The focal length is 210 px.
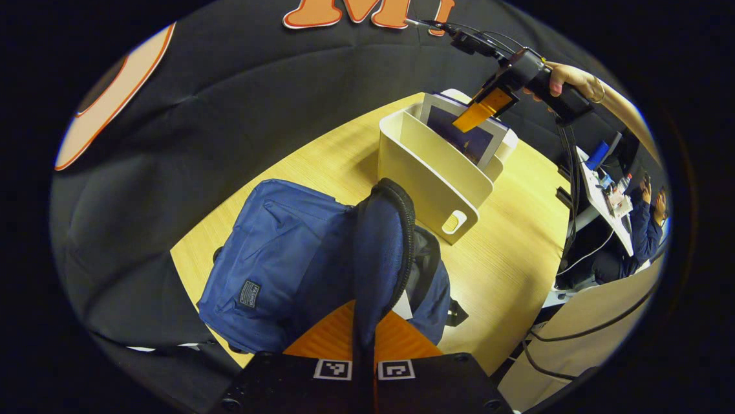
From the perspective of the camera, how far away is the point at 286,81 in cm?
29.5

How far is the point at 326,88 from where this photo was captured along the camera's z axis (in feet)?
1.275

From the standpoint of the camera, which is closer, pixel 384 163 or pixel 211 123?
pixel 211 123

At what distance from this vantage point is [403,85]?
0.517 meters

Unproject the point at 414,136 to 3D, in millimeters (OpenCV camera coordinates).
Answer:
(93, -160, 381)

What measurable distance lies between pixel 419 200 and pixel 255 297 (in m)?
0.332

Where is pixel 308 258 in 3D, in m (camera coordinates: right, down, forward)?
(-0.088, 0.087, 0.291)

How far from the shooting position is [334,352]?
71 mm

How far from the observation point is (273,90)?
294mm

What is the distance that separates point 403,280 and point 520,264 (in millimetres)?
424

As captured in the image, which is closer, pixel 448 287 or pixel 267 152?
pixel 448 287

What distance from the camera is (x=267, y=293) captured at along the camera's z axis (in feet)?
0.811

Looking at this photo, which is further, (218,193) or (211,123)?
(218,193)

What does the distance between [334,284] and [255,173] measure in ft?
1.137

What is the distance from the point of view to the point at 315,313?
0.812 ft

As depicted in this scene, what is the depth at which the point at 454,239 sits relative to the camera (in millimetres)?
365

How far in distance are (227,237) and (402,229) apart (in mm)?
416

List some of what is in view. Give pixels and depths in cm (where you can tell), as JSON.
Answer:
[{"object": "wooden table", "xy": [512, 255], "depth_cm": 37.6}, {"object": "person", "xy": [646, 209]}, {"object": "blue schoolbag", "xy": [280, 255], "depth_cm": 28.2}, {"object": "cream bookshelf", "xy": [426, 177], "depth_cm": 31.6}]
